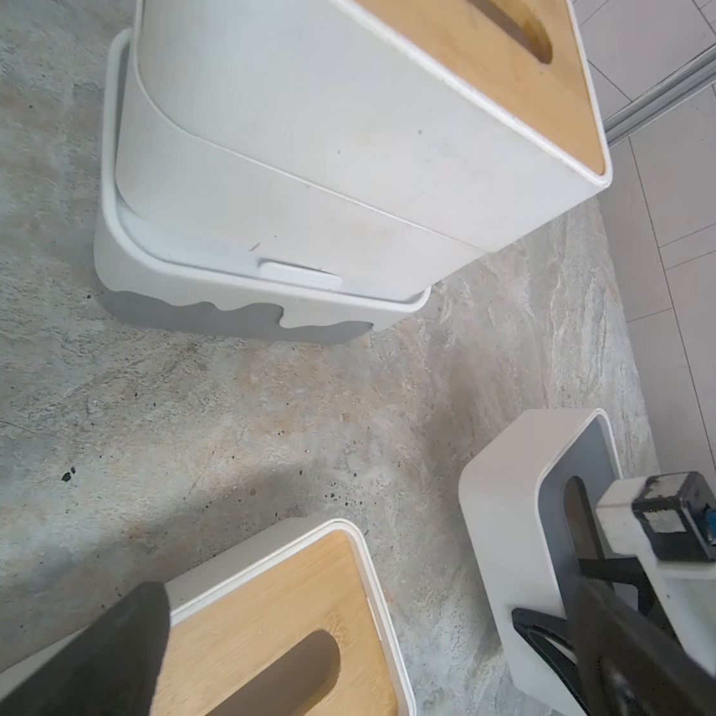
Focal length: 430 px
[request] How close are the fingertips to the grey box at pixel x=507, y=501, distance-wise? Round it.
[reply] 21 cm.
[request] Exercise: find the lateral displacement from the fingertips to the wavy-base box at pixel x=237, y=311. Round it.
[reply] 7 cm to the left.
[request] what's the forward distance to the wavy-base box at pixel x=237, y=311 from the fingertips along the approach axis
Round it.
[reply] 16 cm.
